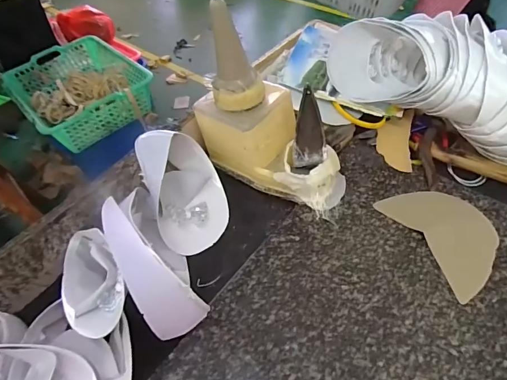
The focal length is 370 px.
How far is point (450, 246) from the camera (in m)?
0.485
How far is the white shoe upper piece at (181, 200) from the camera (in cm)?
54.1
